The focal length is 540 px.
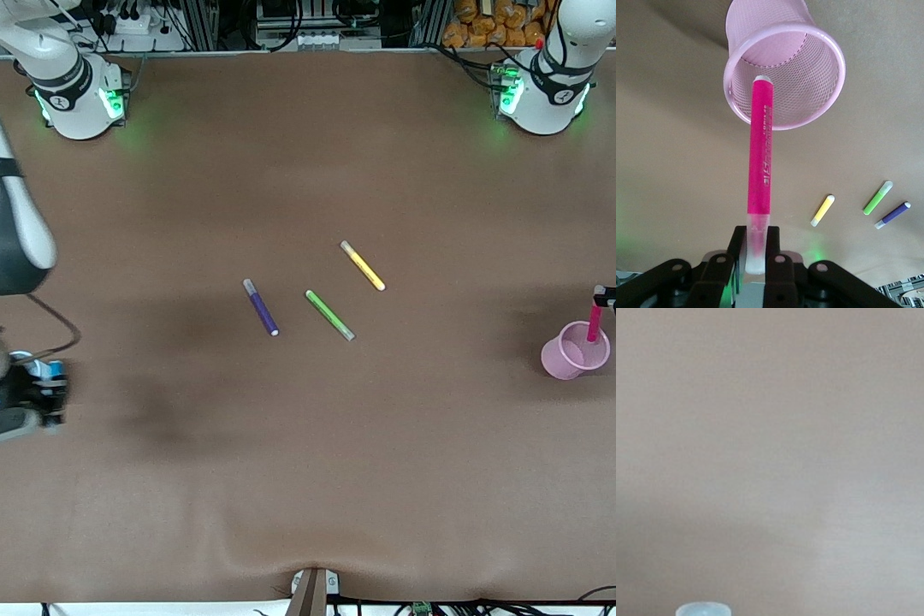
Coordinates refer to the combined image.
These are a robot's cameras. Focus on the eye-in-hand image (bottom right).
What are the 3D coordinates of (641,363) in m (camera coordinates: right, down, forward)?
(-0.094, -0.071, 0.389)

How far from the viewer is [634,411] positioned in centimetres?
38.3

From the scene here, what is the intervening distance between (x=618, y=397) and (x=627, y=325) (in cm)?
5.5

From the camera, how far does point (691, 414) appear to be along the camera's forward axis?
38.4cm

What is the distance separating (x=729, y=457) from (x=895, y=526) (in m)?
0.12

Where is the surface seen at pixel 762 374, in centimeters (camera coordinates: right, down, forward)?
(-0.6, -6.3, 38.8)

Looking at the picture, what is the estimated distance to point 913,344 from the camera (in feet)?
1.29

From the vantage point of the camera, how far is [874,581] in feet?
1.21

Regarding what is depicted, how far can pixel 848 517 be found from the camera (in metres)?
0.37

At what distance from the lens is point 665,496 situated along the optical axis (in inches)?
14.76

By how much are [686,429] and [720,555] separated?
0.09 metres

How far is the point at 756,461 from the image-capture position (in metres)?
0.38

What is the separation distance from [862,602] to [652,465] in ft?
0.57

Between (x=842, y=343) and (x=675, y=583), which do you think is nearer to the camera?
(x=675, y=583)

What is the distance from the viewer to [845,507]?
0.38 metres

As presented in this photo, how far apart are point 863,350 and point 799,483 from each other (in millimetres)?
106

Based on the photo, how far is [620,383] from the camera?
1.268ft

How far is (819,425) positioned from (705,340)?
0.337 feet

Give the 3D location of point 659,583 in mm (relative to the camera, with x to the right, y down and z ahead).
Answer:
(-77, 84, 366)

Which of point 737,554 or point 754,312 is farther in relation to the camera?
point 754,312
